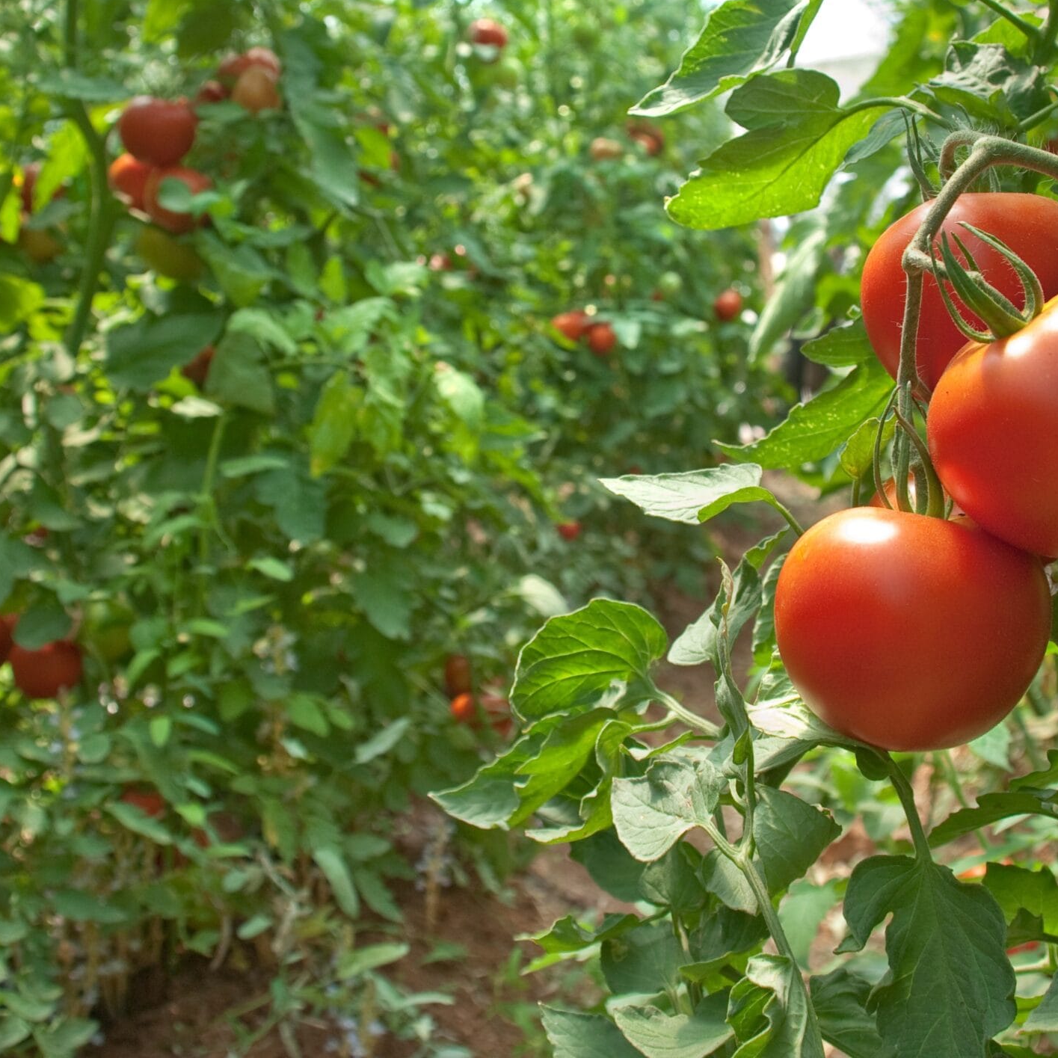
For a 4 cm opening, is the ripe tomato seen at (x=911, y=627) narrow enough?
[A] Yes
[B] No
[B] No
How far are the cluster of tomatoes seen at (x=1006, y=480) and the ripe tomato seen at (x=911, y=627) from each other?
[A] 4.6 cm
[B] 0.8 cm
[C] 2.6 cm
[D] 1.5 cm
[A] 4.6 cm
